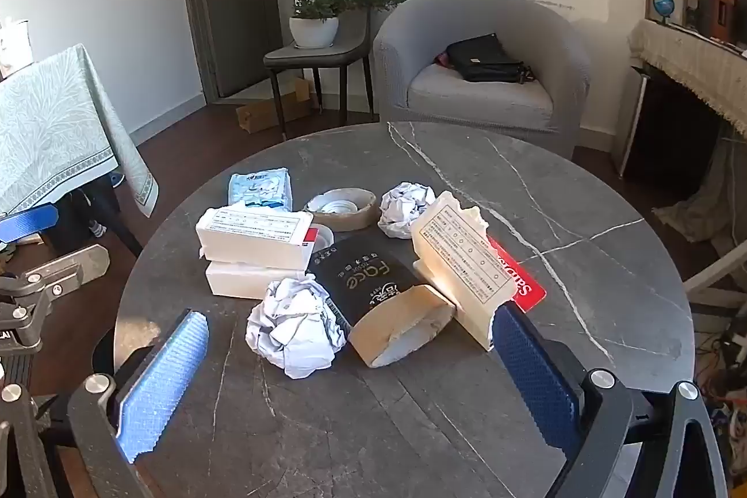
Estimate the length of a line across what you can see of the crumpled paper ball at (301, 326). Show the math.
Actual span ≈ 5.2 cm
Opposite edges: (263, 298), (337, 353)
Apparent span = √((337 - 263)² + (353 - 298)²) = 92 px
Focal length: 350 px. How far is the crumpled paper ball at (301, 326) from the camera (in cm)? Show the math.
Depth = focal length · actual span / apparent span = 350 · 5.2 / 92 = 19.8 cm
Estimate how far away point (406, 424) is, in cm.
15.8
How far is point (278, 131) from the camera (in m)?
1.789
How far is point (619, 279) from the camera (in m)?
0.213
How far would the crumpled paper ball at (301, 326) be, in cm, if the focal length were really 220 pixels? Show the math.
Depth = focal length · actual span / apparent span = 220 · 5.2 / 92 = 12.4 cm
